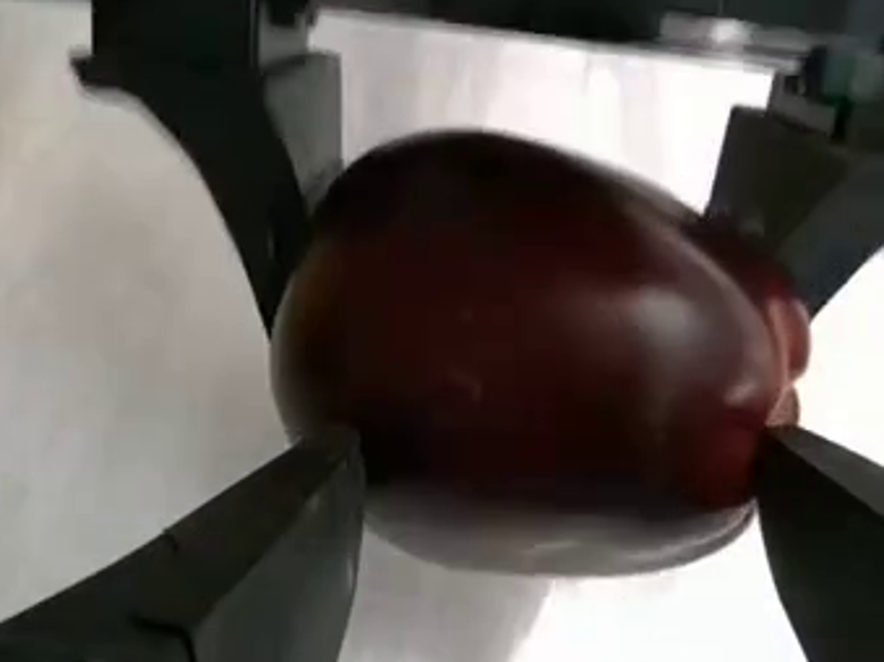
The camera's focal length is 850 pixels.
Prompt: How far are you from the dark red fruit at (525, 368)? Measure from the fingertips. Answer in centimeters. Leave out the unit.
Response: 1.4

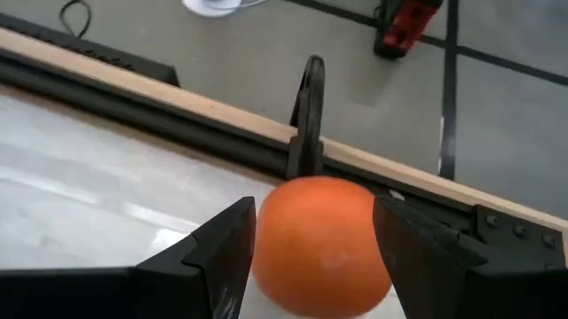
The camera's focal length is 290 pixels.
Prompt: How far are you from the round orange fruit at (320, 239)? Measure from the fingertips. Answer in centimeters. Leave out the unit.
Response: 2.9

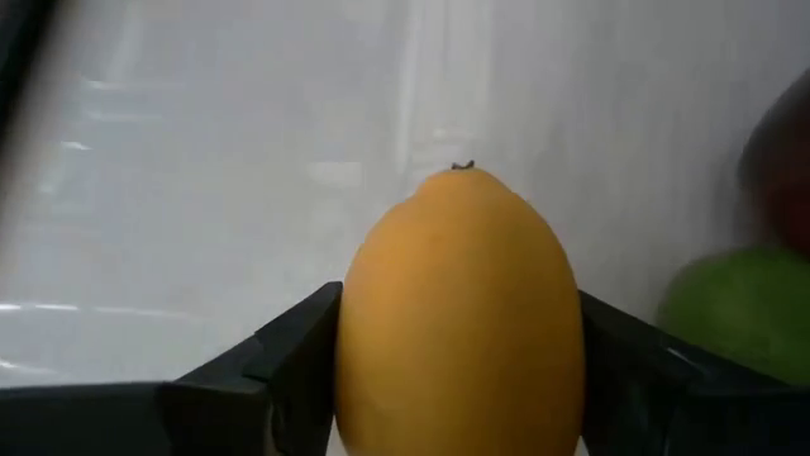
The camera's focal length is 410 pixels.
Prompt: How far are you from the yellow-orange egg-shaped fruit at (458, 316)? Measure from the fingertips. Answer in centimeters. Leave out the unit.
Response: 3.7

